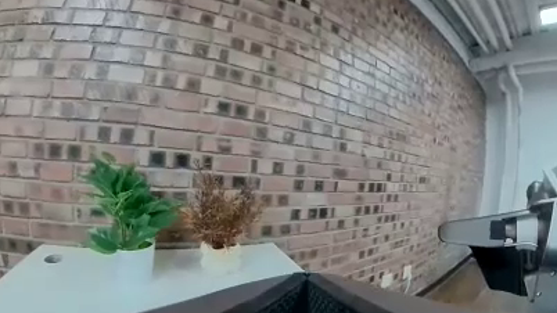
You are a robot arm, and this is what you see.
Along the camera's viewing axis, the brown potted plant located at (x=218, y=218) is 18.5 inches out.
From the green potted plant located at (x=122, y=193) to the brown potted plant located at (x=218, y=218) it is 8.6 inches.
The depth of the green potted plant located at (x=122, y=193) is 14.2 inches.
